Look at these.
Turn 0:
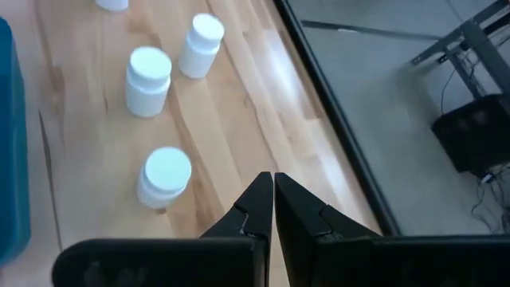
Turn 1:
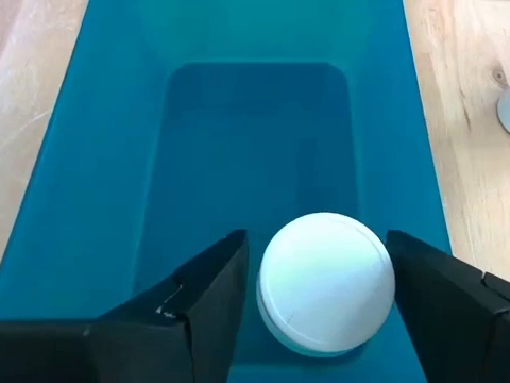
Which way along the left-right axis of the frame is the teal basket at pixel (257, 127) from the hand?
Left.

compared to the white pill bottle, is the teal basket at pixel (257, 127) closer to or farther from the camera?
Farther.

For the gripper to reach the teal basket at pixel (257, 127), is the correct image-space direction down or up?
Up.

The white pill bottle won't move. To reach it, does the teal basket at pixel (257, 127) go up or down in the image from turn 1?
Down.

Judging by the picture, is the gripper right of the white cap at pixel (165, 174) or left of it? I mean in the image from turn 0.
Right.

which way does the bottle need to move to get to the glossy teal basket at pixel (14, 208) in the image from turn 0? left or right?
Left.

